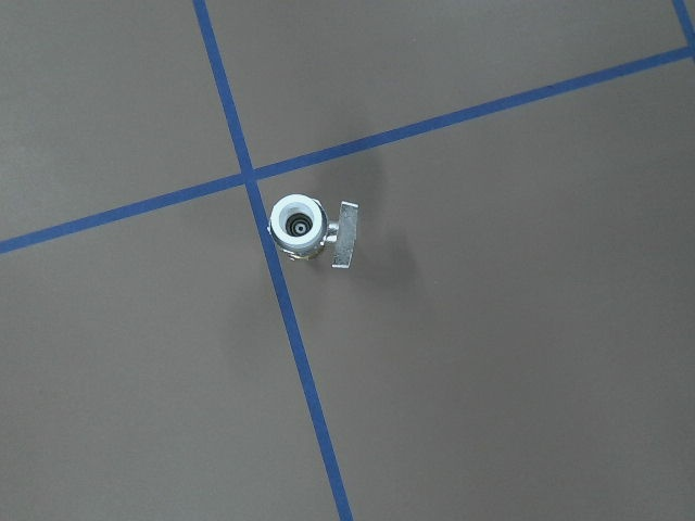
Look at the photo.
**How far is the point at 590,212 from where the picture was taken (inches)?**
16.8 inches

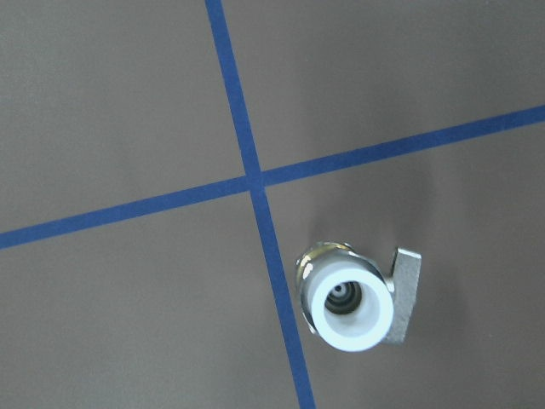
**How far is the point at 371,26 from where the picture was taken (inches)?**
9.8 inches

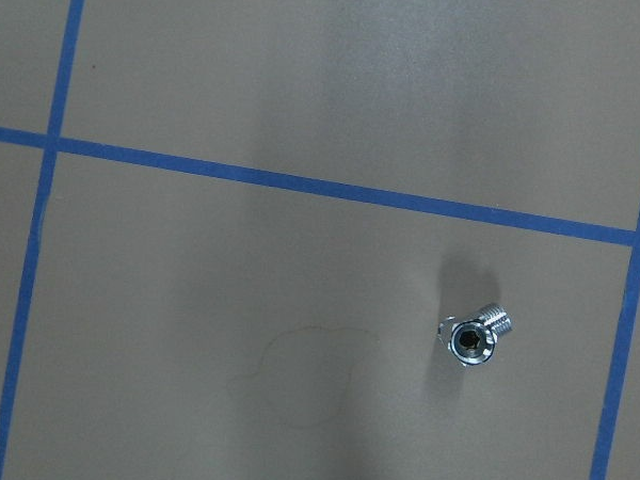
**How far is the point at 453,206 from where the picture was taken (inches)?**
12.7 inches

